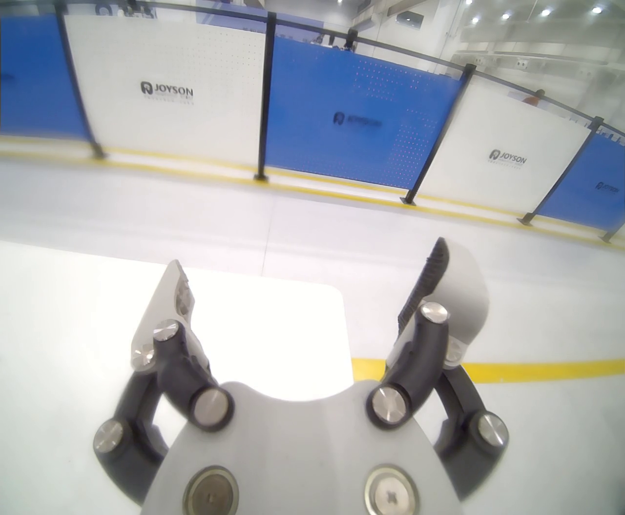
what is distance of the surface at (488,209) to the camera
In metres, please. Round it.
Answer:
about 2.4 m
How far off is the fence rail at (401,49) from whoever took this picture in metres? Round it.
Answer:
about 1.6 m
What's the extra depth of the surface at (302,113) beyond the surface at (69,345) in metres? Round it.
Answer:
about 1.5 m
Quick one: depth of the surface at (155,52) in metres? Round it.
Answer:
about 1.5 m
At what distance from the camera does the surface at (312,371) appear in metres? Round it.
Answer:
about 0.4 m
